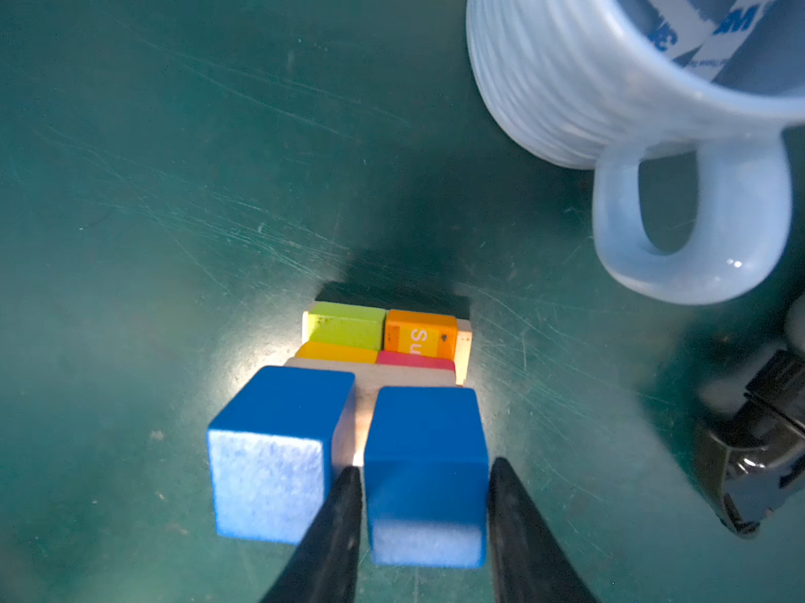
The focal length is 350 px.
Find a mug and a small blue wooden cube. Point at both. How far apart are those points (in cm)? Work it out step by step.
Mug: at (585, 95), depth ≈ 7.8 cm
Small blue wooden cube: at (427, 450), depth ≈ 7.8 cm
Difference across the image ≈ 8.2 cm
Depth difference = 7.8 − 7.8 = 0.0 cm
Total distance = √(difference across the image² + depth difference²) = √(8.2² + 0.0²) = 8.2 cm
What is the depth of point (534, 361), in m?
0.167
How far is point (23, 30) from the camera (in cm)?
14.3
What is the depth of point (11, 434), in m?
0.196
